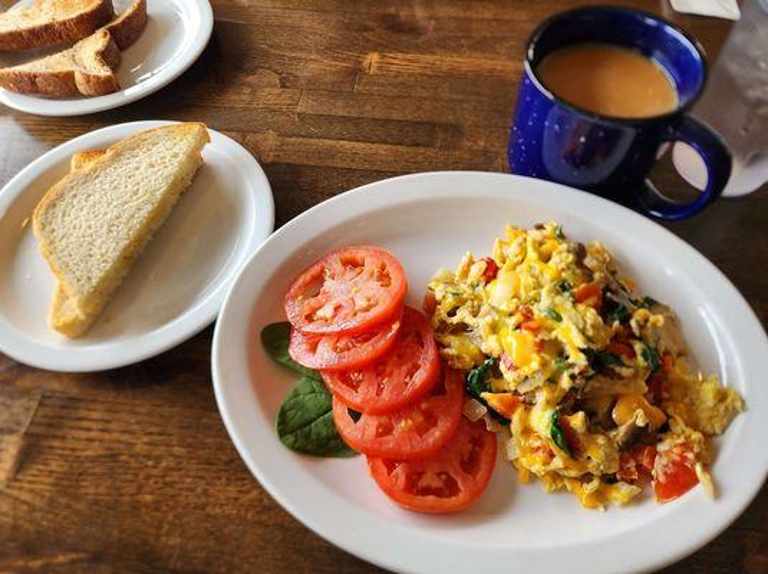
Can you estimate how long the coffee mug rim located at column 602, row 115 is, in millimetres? approx. 91 millimetres
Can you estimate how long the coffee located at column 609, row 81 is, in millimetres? approx. 72 millimetres
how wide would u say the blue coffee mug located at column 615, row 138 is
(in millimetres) approx. 95 millimetres
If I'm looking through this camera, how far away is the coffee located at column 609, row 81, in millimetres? approx. 491 millimetres
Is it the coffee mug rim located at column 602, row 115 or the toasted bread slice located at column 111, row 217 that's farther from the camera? the toasted bread slice
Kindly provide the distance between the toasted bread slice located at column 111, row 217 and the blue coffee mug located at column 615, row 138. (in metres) approx. 0.273 metres
